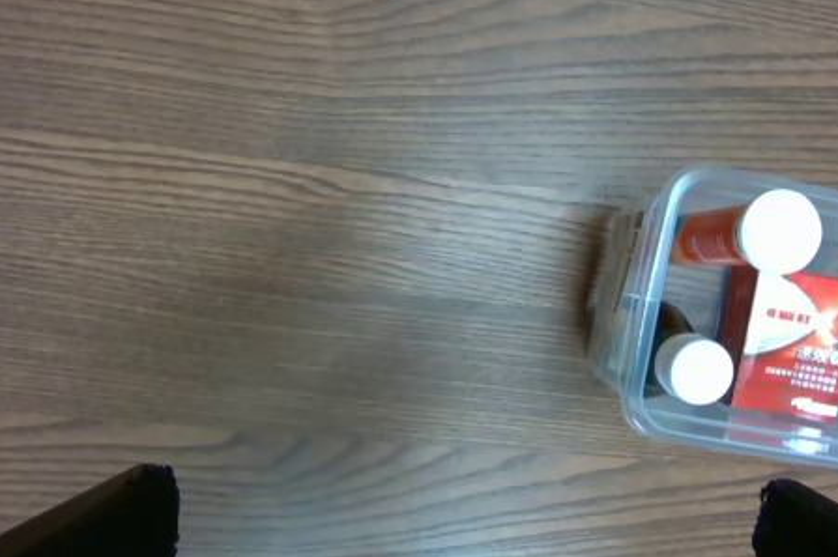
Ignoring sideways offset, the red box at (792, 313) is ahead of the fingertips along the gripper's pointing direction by 0.24 meters.
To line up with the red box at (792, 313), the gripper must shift right.
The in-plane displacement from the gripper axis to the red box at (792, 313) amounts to 0.19 meters to the right and 0.10 meters down.
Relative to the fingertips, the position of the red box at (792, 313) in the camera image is higher.
